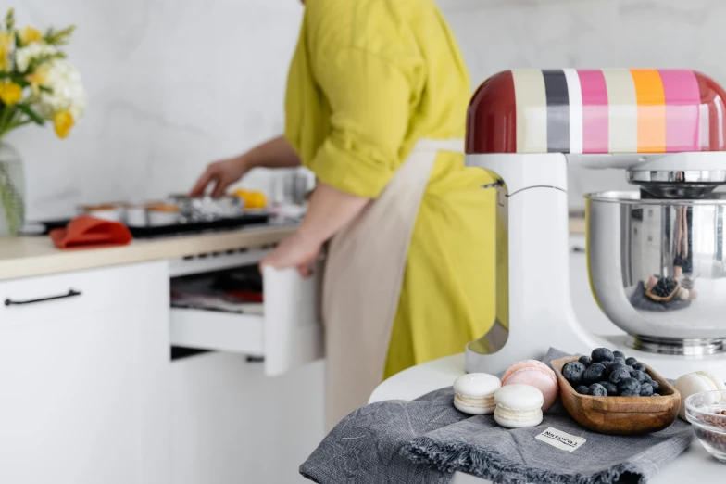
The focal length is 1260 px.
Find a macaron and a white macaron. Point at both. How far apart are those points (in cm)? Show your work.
Macaron: at (533, 379), depth ≈ 123.4 cm
White macaron: at (519, 406), depth ≈ 117.7 cm
Offset across the image ≈ 2.9 cm
Depth offset = 123.4 − 117.7 = 5.7 cm
Total distance = √(offset across the image² + depth offset²) = √(2.9² + 5.7²) = 6.4 cm
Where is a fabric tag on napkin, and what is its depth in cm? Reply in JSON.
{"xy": [560, 439], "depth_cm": 115.2}
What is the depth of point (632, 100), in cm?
138.7
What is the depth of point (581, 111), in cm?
139.0
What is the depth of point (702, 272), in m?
1.361
